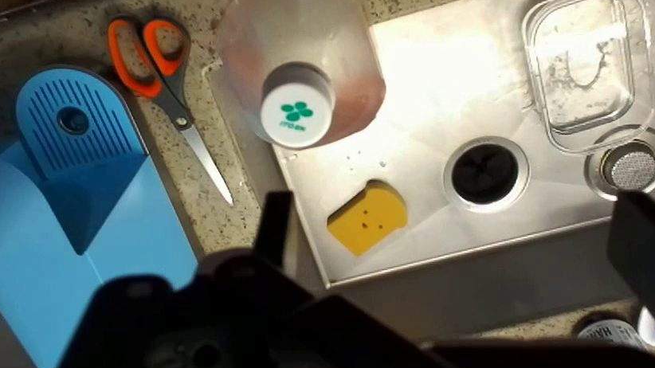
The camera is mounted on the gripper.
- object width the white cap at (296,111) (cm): 2.8
